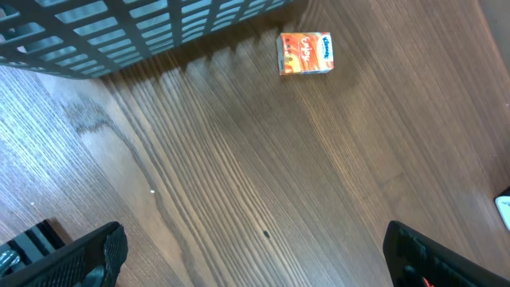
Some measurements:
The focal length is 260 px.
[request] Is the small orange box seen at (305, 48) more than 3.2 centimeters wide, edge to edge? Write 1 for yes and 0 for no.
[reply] 1
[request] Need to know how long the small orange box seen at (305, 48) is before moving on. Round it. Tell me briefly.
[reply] Best guess, 8 centimeters.
